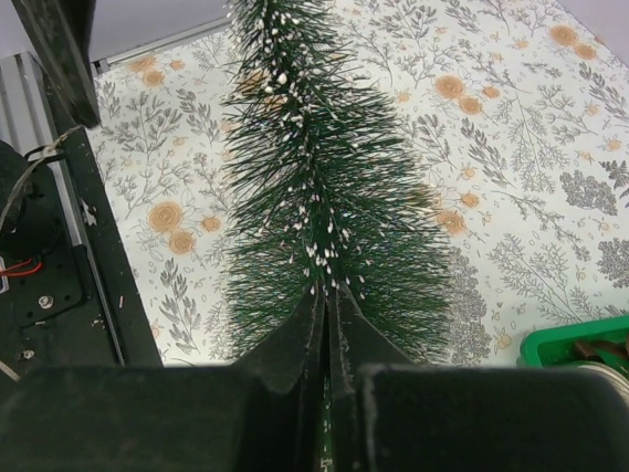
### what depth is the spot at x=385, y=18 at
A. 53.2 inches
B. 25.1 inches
B

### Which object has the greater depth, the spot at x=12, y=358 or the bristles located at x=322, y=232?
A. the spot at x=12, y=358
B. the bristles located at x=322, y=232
A

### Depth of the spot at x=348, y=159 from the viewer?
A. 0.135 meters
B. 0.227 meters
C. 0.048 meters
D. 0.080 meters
A

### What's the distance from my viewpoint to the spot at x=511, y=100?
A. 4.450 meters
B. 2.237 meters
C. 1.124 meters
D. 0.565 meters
D

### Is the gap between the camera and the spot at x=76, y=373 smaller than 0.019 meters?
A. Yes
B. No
B

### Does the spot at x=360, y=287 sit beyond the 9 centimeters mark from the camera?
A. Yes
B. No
A

